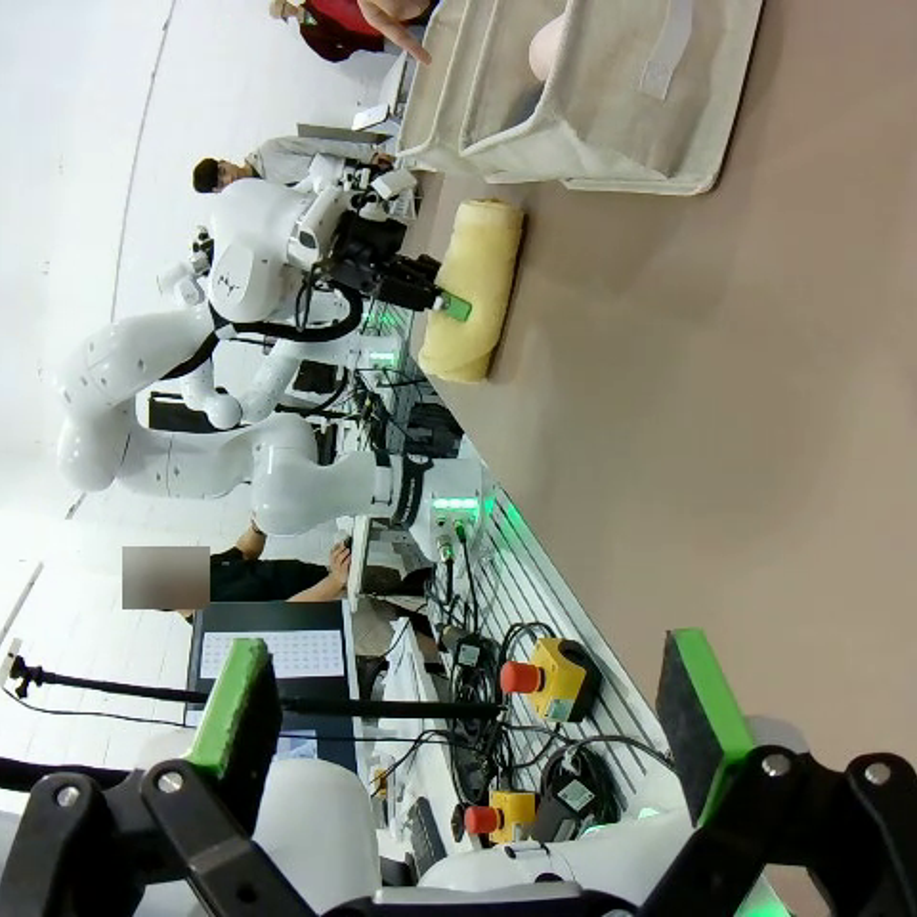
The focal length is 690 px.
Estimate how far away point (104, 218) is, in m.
3.859
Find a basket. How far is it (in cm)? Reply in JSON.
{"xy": [631, 115], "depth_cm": 39.1}
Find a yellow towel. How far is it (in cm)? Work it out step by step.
Pixel: (474, 287)
Edges: (451, 380), (495, 199)
Apparent span = √((495 - 451)² + (380 - 199)²) = 186 px
Physical span ≈ 21.7 cm
Distance = focal length · physical span / apparent span = 690 · 21.7 / 186 = 80.5 cm
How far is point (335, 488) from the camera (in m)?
1.122
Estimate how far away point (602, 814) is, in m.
0.699
